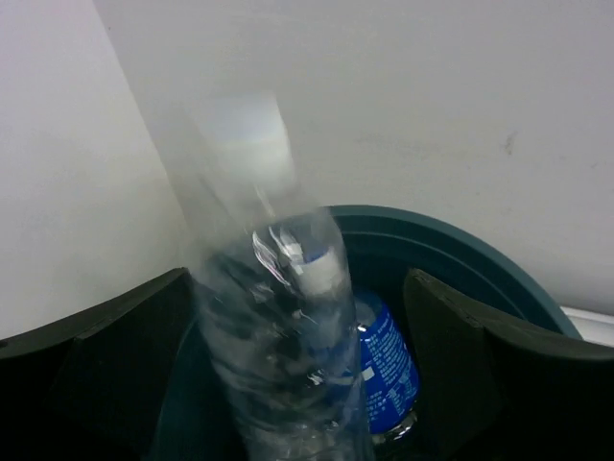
Euclidean distance, fingertips → the bottle near (389, 367)? (Unit: centimeters) Leave out the unit.
11.1
Where's the teal bin near (389, 240) relative to the claw, left or right?
right
